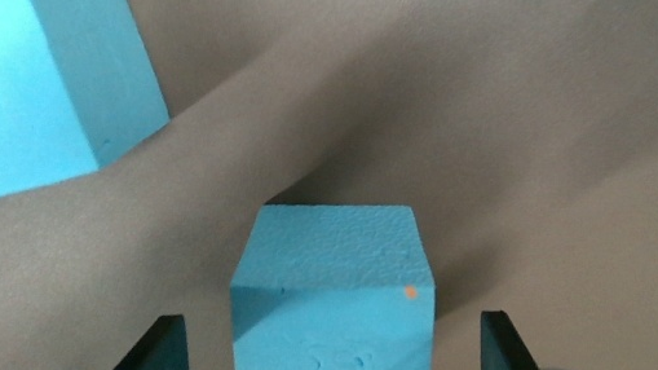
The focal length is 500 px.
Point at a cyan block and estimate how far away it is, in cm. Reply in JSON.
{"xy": [331, 289], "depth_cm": 14.2}
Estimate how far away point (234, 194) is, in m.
0.195
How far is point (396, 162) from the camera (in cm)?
19.4
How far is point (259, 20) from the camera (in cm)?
17.9
